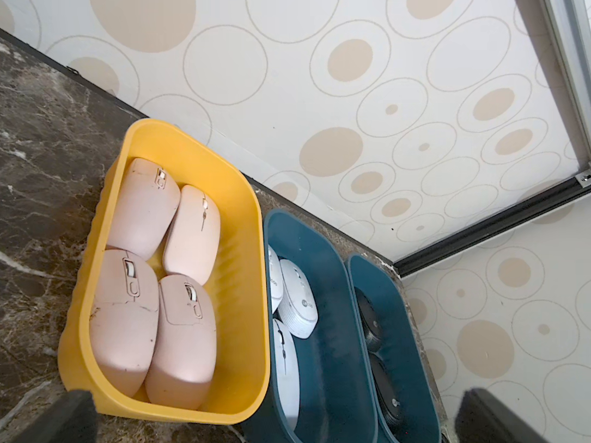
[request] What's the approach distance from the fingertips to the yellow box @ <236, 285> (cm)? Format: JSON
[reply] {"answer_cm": 23.8}
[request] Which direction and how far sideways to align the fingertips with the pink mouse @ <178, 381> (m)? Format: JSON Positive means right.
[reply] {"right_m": -0.075}
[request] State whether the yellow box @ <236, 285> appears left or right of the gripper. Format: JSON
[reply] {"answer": "left"}
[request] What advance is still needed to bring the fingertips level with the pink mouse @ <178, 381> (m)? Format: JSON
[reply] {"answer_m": 0.134}
